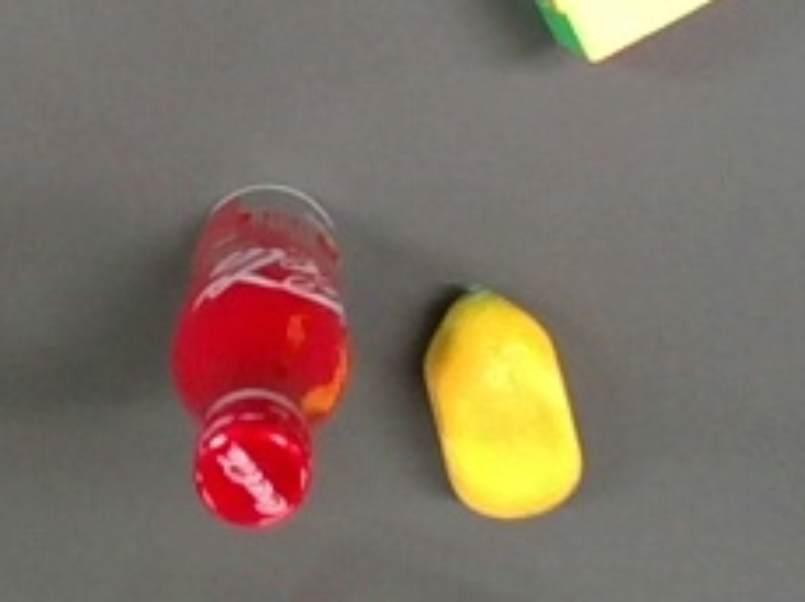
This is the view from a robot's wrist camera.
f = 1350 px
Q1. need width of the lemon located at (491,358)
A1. approximately 0.047 m

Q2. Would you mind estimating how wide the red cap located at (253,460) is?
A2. approximately 0.026 m

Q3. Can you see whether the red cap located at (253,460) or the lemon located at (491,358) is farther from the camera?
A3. the lemon

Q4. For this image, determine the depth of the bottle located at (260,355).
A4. approximately 0.358 m

